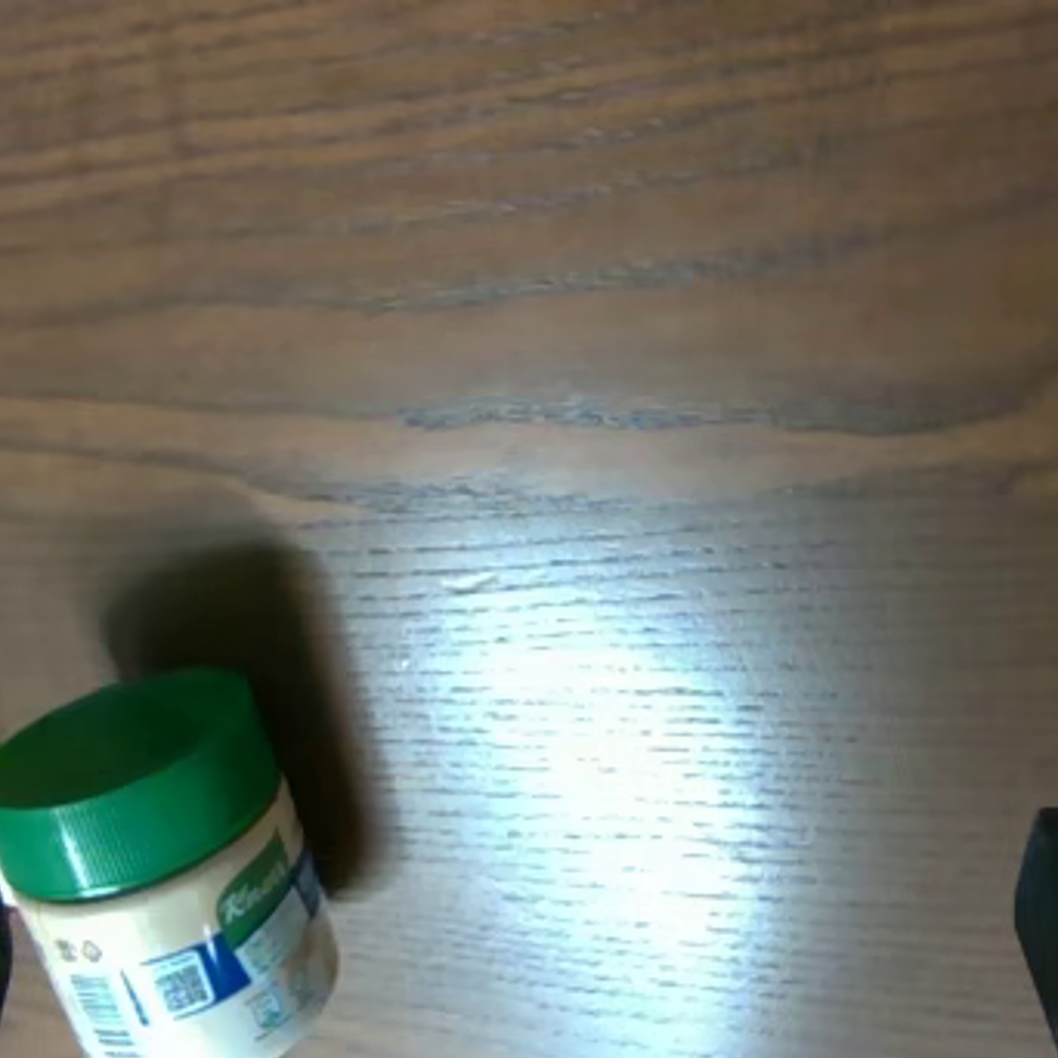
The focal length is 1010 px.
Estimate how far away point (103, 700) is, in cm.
24.9
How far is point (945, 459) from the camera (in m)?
0.197
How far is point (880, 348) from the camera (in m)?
0.193
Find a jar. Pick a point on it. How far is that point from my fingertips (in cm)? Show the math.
Where the fingertips would meet: at (484, 921), depth ≈ 9.5 cm
Jar: at (134, 793), depth ≈ 21.1 cm
Forward = object depth - fingertip depth = 21.1 - 9.5 = 11.6 cm
Right of the fingertips ≈ -7.4 cm
Down from the fingertips ≈ 1.6 cm
Straight-line distance = √(forward² + right² + down²) = √(11.6² + (-7.4)² + 1.6²) = 13.9 cm
